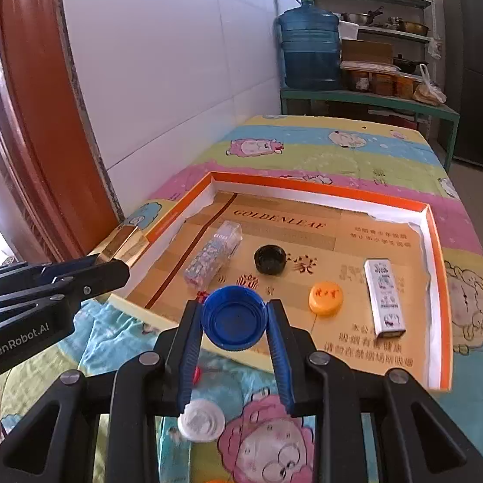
### need width of the black cap seen at x=271, y=257
In m, please. Leave out the unit.
0.030

### how far apart the orange cap seen at x=326, y=296 and the blue bottle cap seen at x=234, y=312
In m, please. Leave out the unit.
0.118

### nearer the camera? the orange cap seen at x=326, y=296 or the blue bottle cap seen at x=234, y=312
blue bottle cap

### Could you estimate how far the black cap seen at x=271, y=257 is from the camera, in m? Leave out the unit.
0.255

